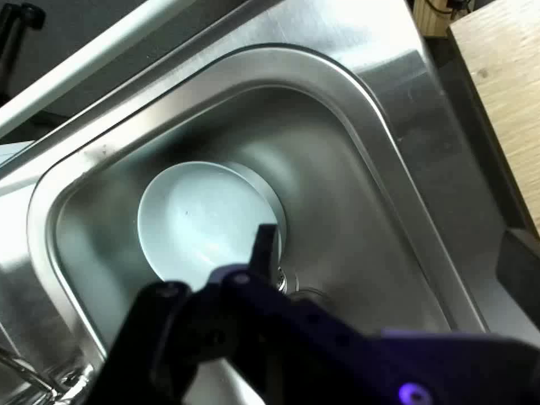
Ranking the pale bowl near (204, 219) and the sink near (277, 67) by distance from the camera, which comes out farther?
(A) the pale bowl (B) the sink

A

What distance separates the spot at pixel (480, 266) from the camera?
(A) 206 millimetres (B) 500 millimetres (C) 779 millimetres (D) 321 millimetres

D

What depth does the camera see the spot at pixel (270, 105) at?
(A) 478 millimetres (B) 814 millimetres

A

What distance separates the spot at pixel (259, 124) from the camera?
(A) 496 millimetres (B) 748 millimetres (C) 218 millimetres (D) 329 millimetres

A

